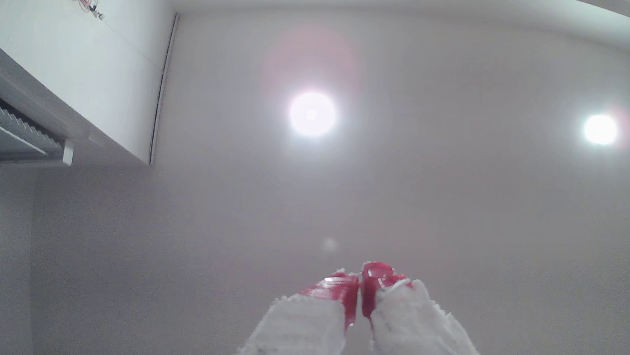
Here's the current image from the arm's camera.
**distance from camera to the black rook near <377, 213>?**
No black rook in view, so I can't say.

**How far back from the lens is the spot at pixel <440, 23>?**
98.2 centimeters

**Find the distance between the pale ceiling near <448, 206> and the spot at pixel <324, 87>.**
35.0 centimeters

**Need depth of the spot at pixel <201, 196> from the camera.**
88.8 centimeters

